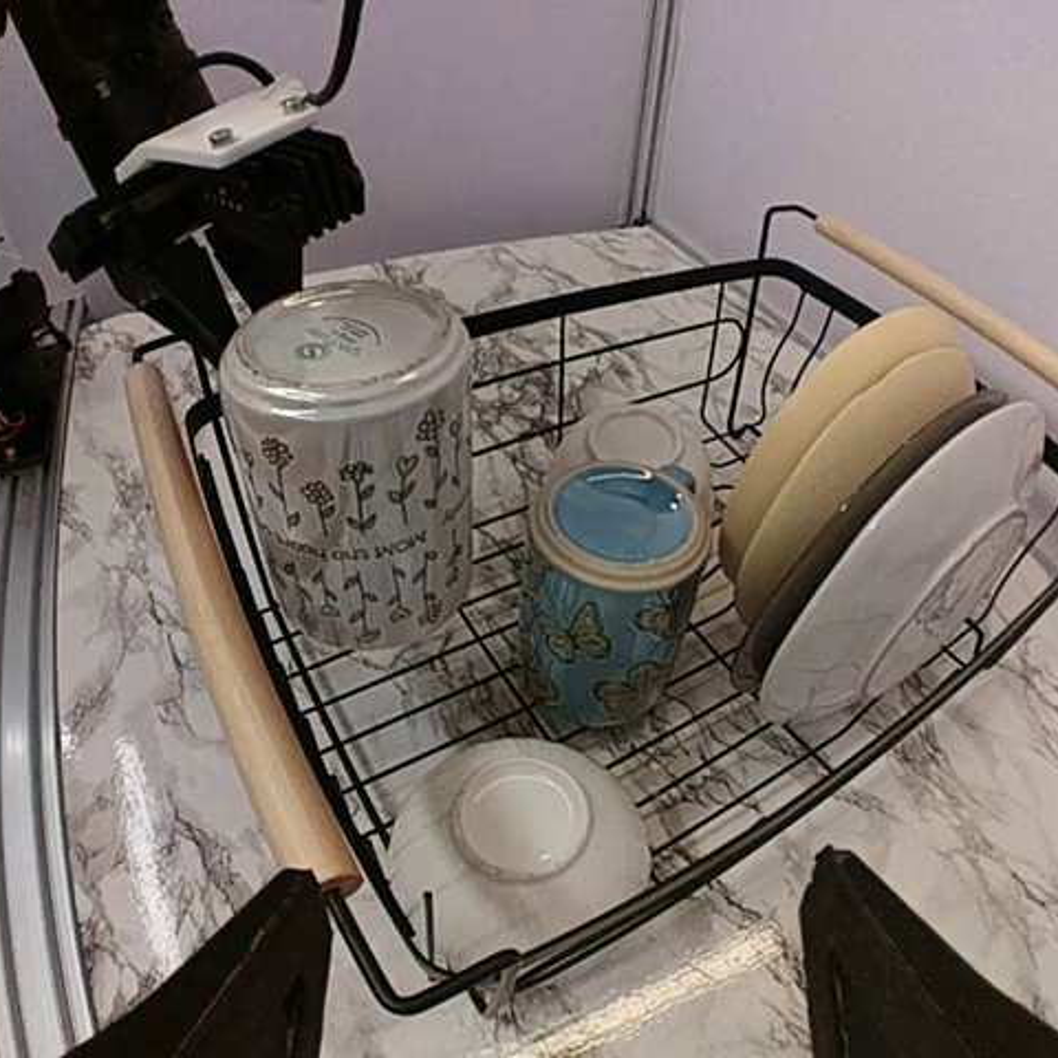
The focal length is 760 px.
Q: To hold on to the pale yellow plate at x=918, y=329 with a single half-width crop, which side should I cut away, right or left?
A: left
Q: If an ultrasonic sensor beside the lens pinged both, which echo would return last: the white patterned mug at x=344, y=380 or the blue butterfly mug at x=620, y=534?
A: the blue butterfly mug
Q: To list the white patterned mug at x=344, y=380 ahead of the blue butterfly mug at x=620, y=534 when naming things across the image from one edge to the other, which edge, left or right, do you begin at?
A: left
Q: Along the image's horizontal, which way should someone push the blue butterfly mug at x=620, y=534 to move it toward the white patterned mug at x=344, y=380, right or left?
A: left
